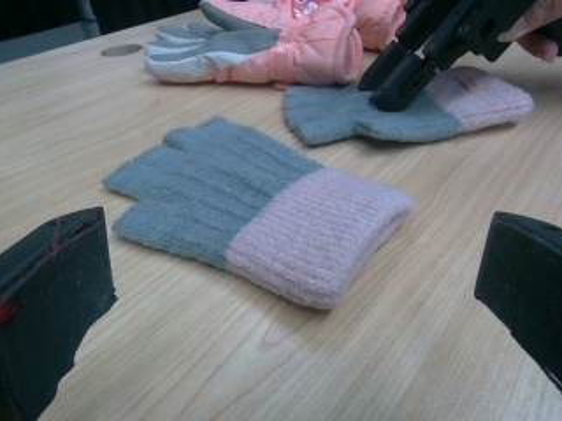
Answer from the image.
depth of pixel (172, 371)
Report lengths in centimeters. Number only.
13.3
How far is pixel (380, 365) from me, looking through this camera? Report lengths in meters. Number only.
0.135
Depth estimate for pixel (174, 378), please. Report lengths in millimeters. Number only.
131
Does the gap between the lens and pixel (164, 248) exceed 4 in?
yes
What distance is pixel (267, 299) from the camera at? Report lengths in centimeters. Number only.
15.8
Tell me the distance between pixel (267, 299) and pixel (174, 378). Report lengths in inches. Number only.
1.8
